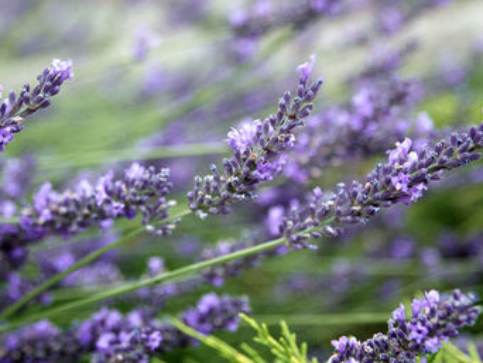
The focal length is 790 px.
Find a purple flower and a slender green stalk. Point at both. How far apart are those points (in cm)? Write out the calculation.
Purple flower: at (254, 153), depth ≈ 23.8 cm
Slender green stalk: at (75, 269), depth ≈ 27.9 cm
Gap in the image plane ≈ 7.0 cm
Depth gap = 27.9 - 23.8 = 4.1 cm
Total distance = √(gap in the image plane² + depth gap²) = √(7.0² + 4.1²) = 8.1 cm
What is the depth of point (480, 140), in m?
0.232
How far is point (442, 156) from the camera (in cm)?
23.4
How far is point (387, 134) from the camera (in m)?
0.331
